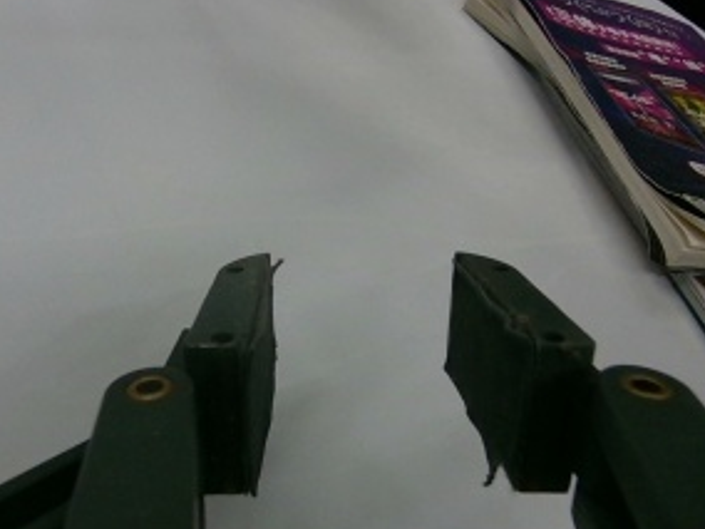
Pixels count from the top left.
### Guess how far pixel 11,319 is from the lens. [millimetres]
Estimated at 118 mm.

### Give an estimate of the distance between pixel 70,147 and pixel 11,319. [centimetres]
About 6.4 cm apart.

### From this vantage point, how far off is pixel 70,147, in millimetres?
159 mm or so.

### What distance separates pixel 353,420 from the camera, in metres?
0.132 m or so.

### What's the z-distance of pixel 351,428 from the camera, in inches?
I'd estimate 5.1 in.

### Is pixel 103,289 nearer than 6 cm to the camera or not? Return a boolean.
False

